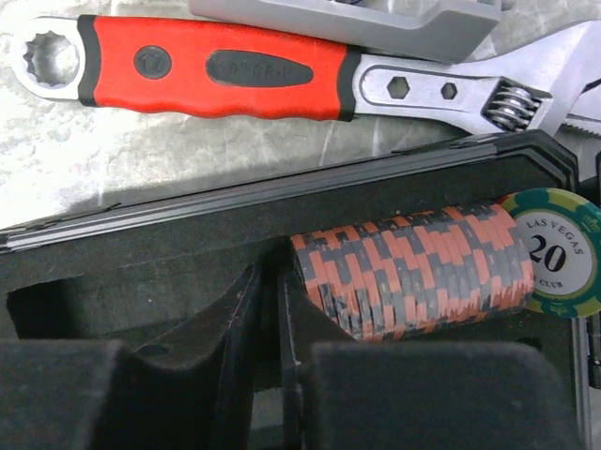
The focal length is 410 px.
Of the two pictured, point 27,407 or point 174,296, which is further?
point 174,296

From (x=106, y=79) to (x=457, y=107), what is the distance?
0.457ft

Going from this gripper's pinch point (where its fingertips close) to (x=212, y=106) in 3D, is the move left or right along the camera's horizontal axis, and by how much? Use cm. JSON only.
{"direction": "left", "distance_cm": 2.2}

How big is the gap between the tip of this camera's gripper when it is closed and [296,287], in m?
0.03

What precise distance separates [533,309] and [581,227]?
1.25 inches

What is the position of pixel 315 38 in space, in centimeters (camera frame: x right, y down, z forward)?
(0.5, -7.1, 15.5)

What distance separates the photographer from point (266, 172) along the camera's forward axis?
0.580 ft

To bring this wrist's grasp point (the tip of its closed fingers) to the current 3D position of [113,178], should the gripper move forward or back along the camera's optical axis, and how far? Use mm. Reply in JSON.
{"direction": "forward", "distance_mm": 23}

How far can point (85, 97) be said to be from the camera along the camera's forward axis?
154mm

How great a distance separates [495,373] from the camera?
0.107 ft

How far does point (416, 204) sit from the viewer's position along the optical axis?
0.13 metres

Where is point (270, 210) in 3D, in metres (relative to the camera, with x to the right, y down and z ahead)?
(-0.009, -0.005, 0.127)

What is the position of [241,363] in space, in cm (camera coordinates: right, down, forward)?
(-1.5, 3.5, 10.2)

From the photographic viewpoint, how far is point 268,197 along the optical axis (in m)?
0.13

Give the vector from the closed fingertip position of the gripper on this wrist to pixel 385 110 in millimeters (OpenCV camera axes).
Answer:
(46, -64, 17)

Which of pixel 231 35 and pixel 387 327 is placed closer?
pixel 387 327

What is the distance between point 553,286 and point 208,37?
144mm

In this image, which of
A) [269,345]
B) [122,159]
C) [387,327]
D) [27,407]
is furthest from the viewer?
[122,159]

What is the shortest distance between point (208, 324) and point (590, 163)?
18.1cm

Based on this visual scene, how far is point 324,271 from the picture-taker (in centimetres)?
11.7

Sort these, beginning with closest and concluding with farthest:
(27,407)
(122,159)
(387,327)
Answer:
(27,407), (387,327), (122,159)

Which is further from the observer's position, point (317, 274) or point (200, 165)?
point (200, 165)

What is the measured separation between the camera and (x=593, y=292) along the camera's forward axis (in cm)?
11.5

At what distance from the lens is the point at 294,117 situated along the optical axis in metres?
0.17

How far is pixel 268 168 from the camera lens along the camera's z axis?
6.95 inches

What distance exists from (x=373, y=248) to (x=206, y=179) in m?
0.09
